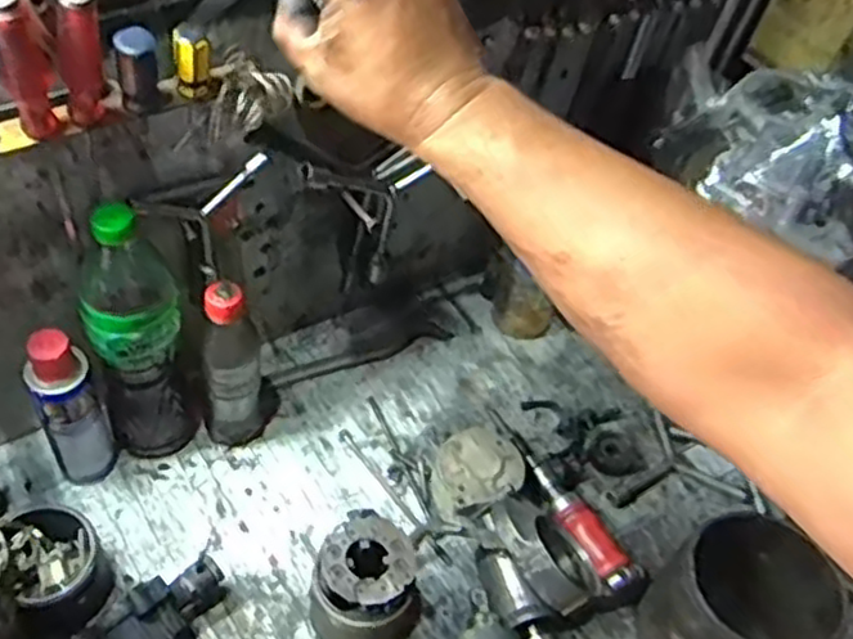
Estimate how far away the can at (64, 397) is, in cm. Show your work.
Edge pixels: (39, 329), (97, 481)
True span ≈ 13.9 cm
Apparent span = √((97 − 39)² + (481 − 329)²) = 163 px
Focal length ≈ 860 px
Distance from the camera = focal length × true span / apparent span = 860 × 13.9 / 163 = 73.3 cm
